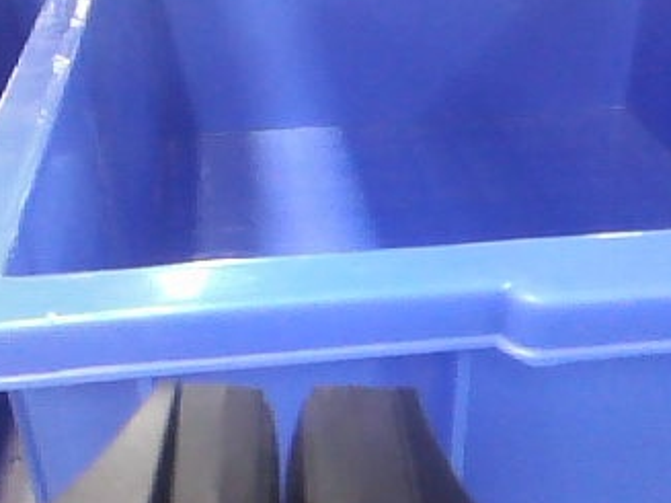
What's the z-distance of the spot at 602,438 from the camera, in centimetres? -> around 23.6 centimetres
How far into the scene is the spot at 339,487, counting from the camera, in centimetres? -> around 9.8 centimetres
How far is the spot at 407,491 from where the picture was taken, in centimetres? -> around 9.8 centimetres
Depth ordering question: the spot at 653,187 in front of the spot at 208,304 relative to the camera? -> no
